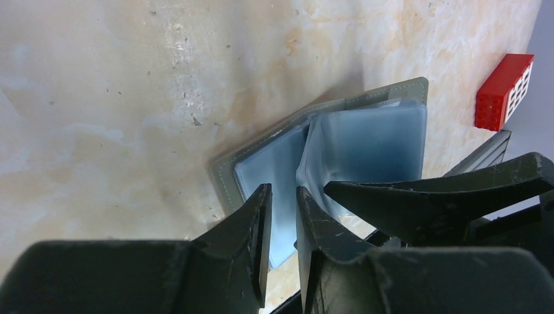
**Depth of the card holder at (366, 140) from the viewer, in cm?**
I'd say 18.6 centimeters.

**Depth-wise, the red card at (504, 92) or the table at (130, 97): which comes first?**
The nearer one is the table.

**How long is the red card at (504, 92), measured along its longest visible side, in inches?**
Somewhere around 4.7 inches.

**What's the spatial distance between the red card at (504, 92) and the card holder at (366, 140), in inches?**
It's about 12.0 inches.

